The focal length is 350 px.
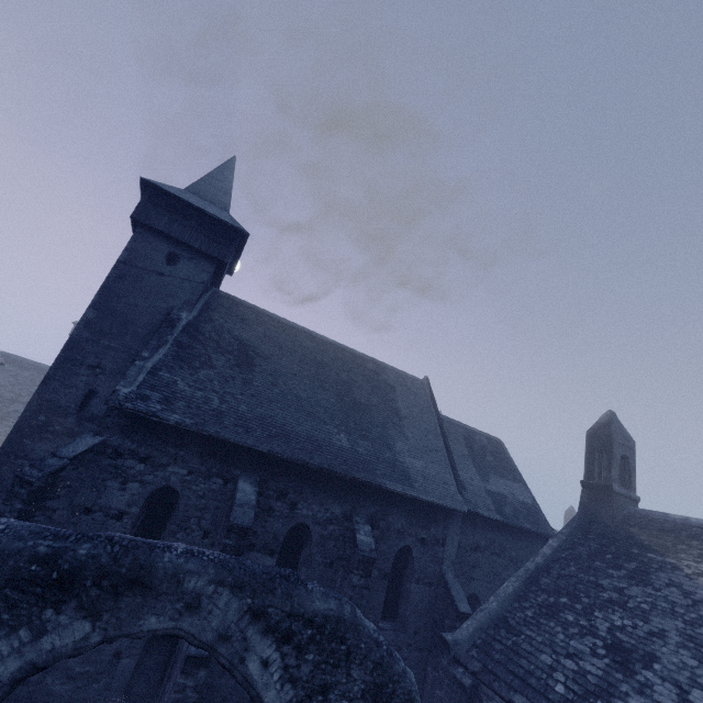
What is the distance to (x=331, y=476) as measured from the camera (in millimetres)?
12461

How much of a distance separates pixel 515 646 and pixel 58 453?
46.6 ft

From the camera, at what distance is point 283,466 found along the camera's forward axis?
11812 mm

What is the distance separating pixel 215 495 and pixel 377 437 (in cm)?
663

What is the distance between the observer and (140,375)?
35.2 ft

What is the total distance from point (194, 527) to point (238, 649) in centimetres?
460

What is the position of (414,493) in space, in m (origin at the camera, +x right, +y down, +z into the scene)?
(2.40, 5.41, 13.38)

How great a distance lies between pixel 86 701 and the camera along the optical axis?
8562 mm

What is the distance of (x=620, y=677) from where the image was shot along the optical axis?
8898 mm

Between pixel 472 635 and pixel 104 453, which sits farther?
pixel 472 635

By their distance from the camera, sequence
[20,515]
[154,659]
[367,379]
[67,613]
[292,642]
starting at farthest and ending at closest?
[367,379] → [154,659] → [20,515] → [292,642] → [67,613]

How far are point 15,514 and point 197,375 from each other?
5530 mm

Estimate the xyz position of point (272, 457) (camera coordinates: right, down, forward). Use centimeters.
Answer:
(-262, 353, 1172)

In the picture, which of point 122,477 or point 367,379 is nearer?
point 122,477

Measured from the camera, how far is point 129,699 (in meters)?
8.95

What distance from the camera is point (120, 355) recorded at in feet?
41.0

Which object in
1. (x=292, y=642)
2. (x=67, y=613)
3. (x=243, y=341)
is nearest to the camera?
(x=67, y=613)

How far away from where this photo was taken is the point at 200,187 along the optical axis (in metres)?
16.0

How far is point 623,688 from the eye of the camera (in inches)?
341

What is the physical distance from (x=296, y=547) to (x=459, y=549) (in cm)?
714

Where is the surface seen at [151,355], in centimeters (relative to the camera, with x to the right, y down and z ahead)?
(-653, 13, 1145)

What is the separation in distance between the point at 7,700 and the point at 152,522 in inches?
168

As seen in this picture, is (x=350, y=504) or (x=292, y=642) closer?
(x=292, y=642)
